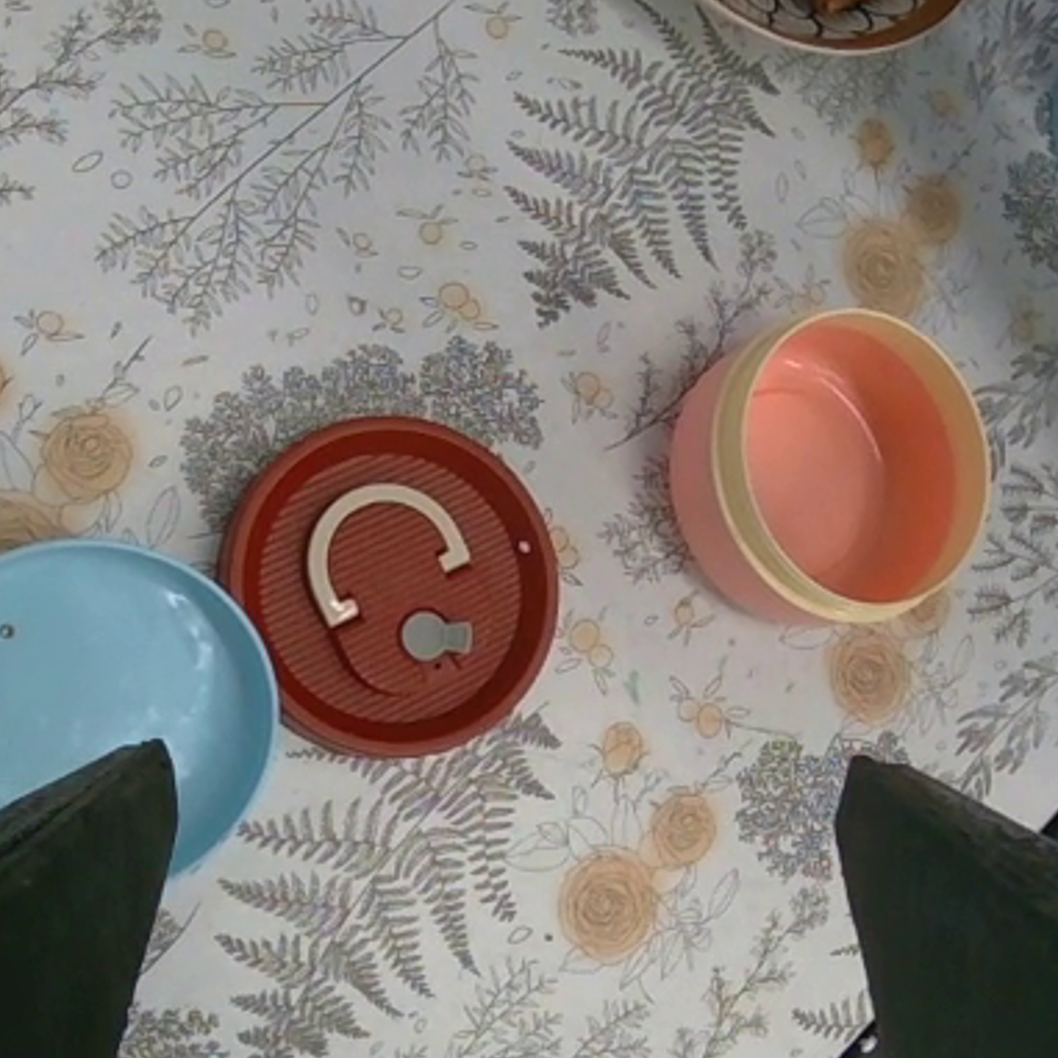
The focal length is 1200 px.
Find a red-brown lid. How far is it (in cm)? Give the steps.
Pixel: (387, 556)
Edge pixels: (328, 431), (468, 736)
Apparent size = √((468 - 328)² + (736 - 431)²) = 336 px
Real size ≈ 11.1 cm
Distance from the camera = focal length · real size / apparent size = 1200 · 11.1 / 336 = 39.6 cm
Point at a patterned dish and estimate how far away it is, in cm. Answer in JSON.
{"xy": [878, 26], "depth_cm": 48.3}
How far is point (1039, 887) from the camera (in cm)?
9.7
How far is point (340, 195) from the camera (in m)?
0.420
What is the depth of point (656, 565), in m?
0.456
